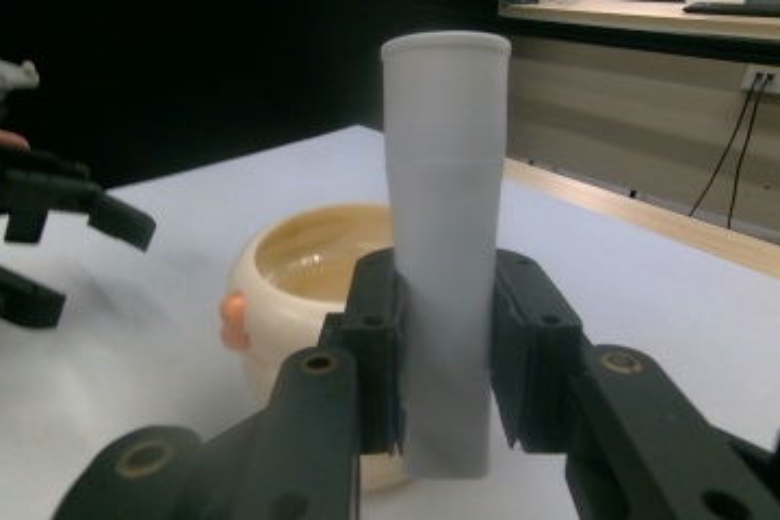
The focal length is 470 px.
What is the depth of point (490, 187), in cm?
8.9
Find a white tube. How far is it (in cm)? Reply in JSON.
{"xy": [445, 68], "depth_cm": 8.1}
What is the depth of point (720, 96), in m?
1.29
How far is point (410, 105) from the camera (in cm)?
8.5
